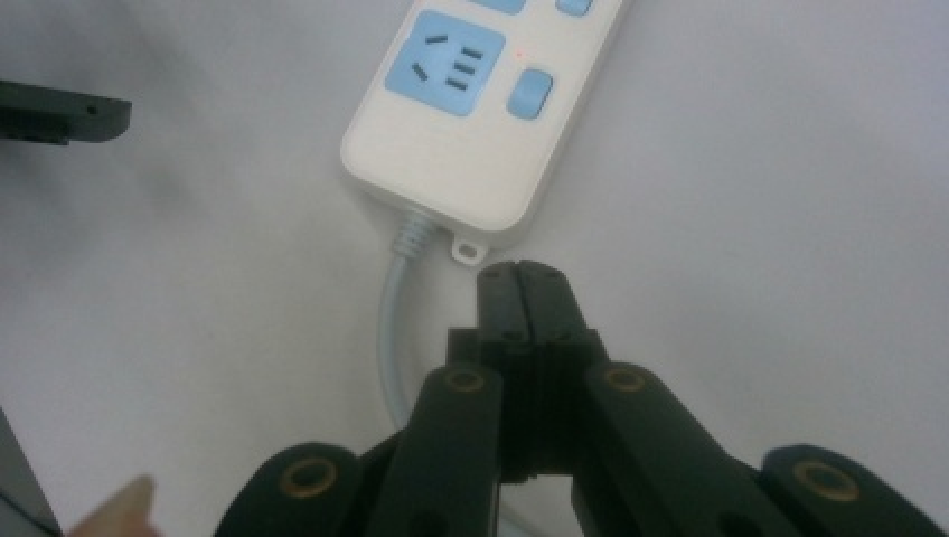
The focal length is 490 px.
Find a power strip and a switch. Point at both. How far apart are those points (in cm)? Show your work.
Power strip: at (455, 135), depth ~ 16.5 cm
Switch: at (536, 83), depth ~ 16.6 cm
Offset in the image plane ~ 3.3 cm
Depth offset = 16.6 - 16.5 = 0.1 cm
Distance = sqrt(offset in the image plane**2 + depth offset**2) = sqrt(3.3**2 + 0.1**2) = 3.3 cm
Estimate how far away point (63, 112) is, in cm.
15.7
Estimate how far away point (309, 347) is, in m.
0.191
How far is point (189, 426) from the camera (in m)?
0.190
